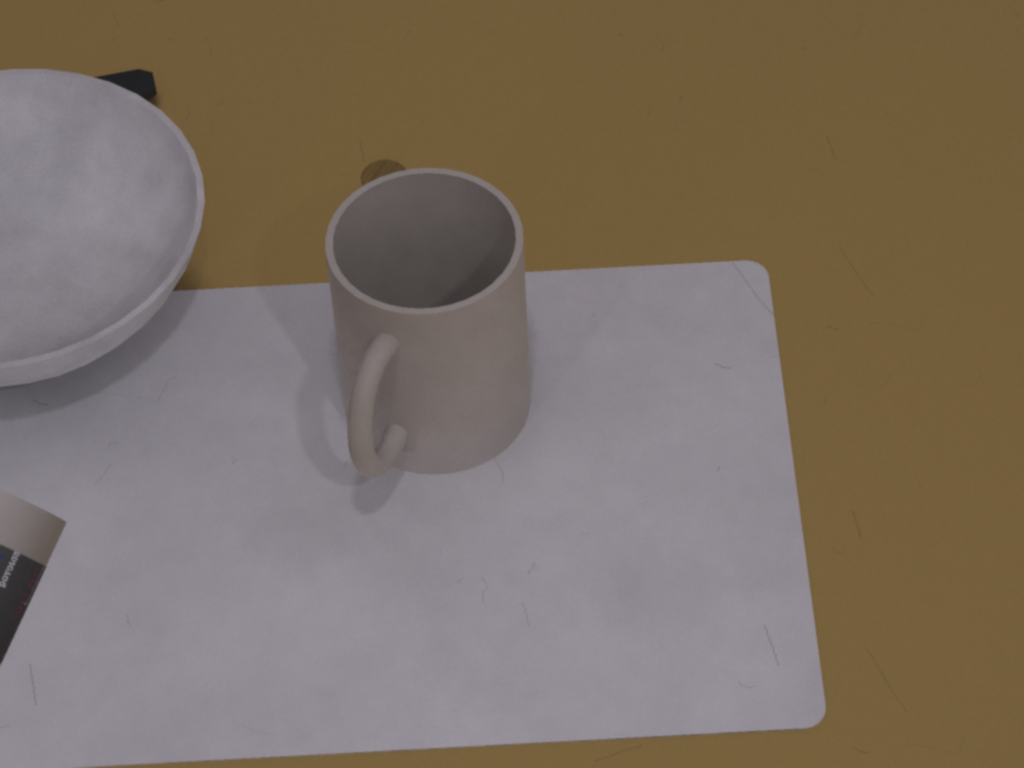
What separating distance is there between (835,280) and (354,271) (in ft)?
0.724

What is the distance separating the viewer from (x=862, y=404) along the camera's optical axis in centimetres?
122.1

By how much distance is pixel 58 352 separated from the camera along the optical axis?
3.883 feet

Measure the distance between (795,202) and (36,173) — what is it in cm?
34.4

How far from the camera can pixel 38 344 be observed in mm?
1252

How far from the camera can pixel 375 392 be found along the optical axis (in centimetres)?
112.9

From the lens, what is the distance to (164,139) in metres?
1.271

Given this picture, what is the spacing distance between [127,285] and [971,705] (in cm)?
41.4

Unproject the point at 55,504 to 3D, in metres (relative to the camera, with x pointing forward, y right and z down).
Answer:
(1.200, -0.191, 0.050)

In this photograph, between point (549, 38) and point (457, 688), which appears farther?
point (549, 38)

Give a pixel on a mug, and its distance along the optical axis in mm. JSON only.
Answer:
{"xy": [437, 358], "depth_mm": 1146}

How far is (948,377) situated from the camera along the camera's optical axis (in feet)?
4.033

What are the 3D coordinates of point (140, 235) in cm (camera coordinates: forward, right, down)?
(127.9, -16.5, -6.6)

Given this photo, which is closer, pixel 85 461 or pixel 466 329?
pixel 466 329

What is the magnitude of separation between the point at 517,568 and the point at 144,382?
0.191m

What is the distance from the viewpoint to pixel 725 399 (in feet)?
4.017

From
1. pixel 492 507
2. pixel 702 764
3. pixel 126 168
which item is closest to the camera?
pixel 702 764

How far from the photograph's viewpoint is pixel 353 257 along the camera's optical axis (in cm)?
118.7
